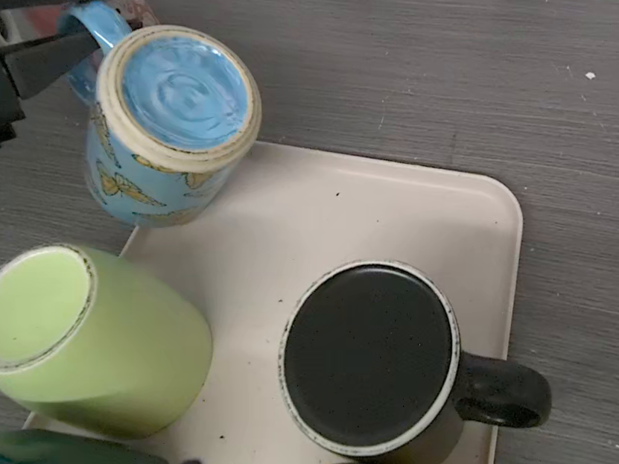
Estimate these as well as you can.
Operator: Where along the depth axis is the point at (240, 459), counting from the camera?
Robot: approximately 31.8 cm
Operator: Which is farther away in this picture, the point at (50, 334) or the point at (212, 234)?
Robot: the point at (212, 234)
Operator: What's the distance from my viewpoint to the point at (4, 85)?
Robot: approximately 28.9 cm
Operator: Guess how far the point at (337, 427) is from the lens.
Robot: approximately 21.5 cm
Operator: The point at (118, 21) — depth?
Robot: approximately 30.8 cm
Operator: Camera-to-point at (416, 125) range?
Robot: approximately 39.3 cm
